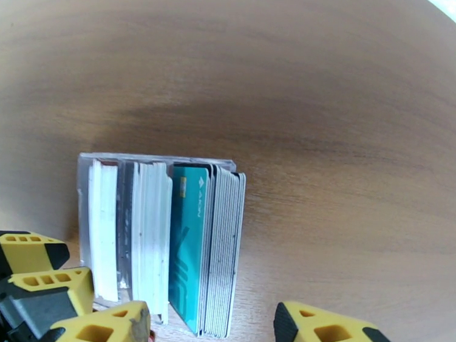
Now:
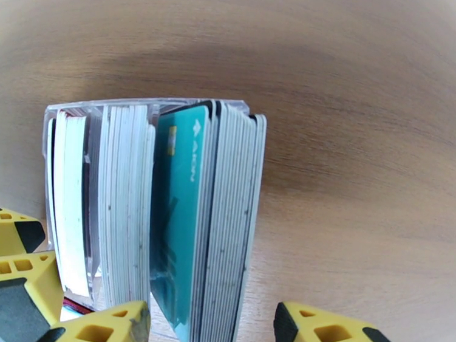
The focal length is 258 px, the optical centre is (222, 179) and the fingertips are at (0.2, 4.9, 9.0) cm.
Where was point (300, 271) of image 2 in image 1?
[284, 281]
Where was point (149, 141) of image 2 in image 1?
[168, 188]
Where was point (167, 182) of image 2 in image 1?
[180, 215]
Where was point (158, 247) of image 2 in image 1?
[173, 261]
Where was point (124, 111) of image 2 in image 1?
[149, 167]
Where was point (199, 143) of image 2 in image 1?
[203, 192]
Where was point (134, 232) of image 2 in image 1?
[158, 252]
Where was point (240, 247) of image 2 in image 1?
[230, 258]
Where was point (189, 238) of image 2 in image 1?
[197, 254]
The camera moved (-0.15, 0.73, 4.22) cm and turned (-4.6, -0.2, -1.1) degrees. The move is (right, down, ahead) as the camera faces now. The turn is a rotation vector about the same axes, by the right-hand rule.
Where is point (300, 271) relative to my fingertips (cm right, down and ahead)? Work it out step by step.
In image 1: (284, 281)
Lens distortion: small
Corrected for the turn = (284, 281) rotated by (4.6, 0.2, 1.1) degrees = (281, 259)
Shift in x = 281 - 300 = -19 px
Pixels from centre = 281 - 222 = 59 px
Depth = (focal length × move right - pixels from centre × move ahead) / shift = (258 × (-0.15) - 59 × 4.22) / (-19) = (-38.7 - 248.98) / (-19) = -287.68 / (-19) = 15.1 cm
Right of the camera ≈ 5.0 cm
Down from the camera ≈ 5.9 cm
Offset = (right, down, depth) - fingertips = (5.0, 5.9, 15.1) - (0.2, 4.9, 9.0) = (4.8, 1.0, 6.1) cm
Between the fingers? no
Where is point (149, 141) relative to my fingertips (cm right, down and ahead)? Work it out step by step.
In image 1: (168, 188)
Lens distortion: small, but there's too little parallax to triangulate reliably
Estimated depth ≈ 8.6 cm
Right of the camera = (x - centre x) × depth / focal length = (149 - 222) × 8.6 / 258 = -2.4 cm
Down from the camera = (y - centre y) × depth / focal length = (141 - 179) × 8.6 / 258 = -1.3 cm
Offset = (right, down, depth) - fingertips = (-2.4, -1.3, 8.6) - (0.2, 4.9, 9.0) = (-2.6, -6.2, -0.4) cm
Between the fingers? no
